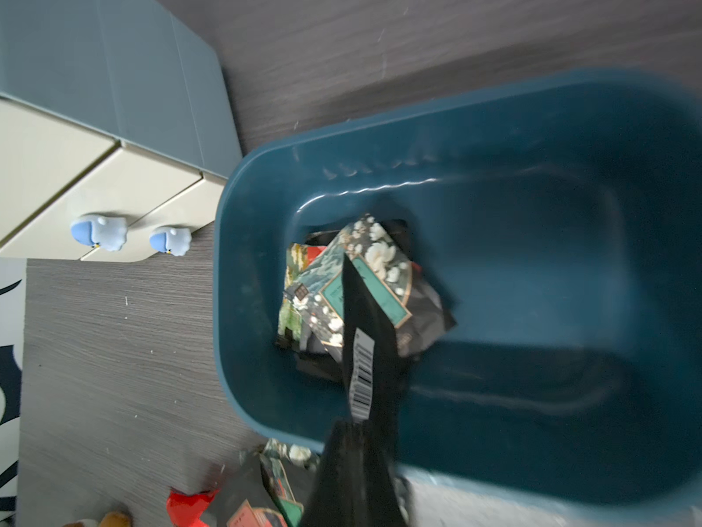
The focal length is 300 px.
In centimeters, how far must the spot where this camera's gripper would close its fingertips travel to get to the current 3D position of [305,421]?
9.8

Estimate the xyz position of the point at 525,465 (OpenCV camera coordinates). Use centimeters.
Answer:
(8.2, 8.8, 13.4)

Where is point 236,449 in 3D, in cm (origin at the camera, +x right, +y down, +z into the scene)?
(-10.3, 15.7, 27.1)

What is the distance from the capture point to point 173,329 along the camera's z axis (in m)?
0.311

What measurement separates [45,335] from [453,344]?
556 mm

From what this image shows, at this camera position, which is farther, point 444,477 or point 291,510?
point 291,510

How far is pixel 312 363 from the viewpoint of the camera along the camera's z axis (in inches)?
8.11

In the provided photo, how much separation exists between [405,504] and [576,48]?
28.8cm

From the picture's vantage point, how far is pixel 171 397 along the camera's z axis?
309mm

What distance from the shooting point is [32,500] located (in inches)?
17.05

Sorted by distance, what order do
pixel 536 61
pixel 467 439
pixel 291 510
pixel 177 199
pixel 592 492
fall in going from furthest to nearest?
1. pixel 177 199
2. pixel 291 510
3. pixel 536 61
4. pixel 467 439
5. pixel 592 492

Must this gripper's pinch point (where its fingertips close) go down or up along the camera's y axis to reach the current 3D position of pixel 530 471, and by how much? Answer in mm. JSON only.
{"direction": "down", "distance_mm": 37}

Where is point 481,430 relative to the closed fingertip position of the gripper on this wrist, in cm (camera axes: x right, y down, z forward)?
(6.7, 3.4, 6.2)

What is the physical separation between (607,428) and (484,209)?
12.4cm

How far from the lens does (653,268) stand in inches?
5.30

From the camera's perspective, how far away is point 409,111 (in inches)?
5.58

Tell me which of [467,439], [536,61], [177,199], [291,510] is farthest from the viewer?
[177,199]

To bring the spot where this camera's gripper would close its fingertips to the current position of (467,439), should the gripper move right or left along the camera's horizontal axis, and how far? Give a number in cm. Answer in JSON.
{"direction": "right", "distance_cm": 5.8}

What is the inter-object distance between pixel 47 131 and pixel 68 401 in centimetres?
40.4

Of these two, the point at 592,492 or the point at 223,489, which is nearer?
the point at 592,492

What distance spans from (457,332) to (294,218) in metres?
0.145

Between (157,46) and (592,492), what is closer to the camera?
(592,492)

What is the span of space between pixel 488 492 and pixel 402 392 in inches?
2.72

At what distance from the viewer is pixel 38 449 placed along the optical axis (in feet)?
1.409

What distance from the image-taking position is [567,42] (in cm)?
16.7

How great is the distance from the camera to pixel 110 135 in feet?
0.543

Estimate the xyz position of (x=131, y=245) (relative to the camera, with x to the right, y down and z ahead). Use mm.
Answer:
(-201, -15, 278)
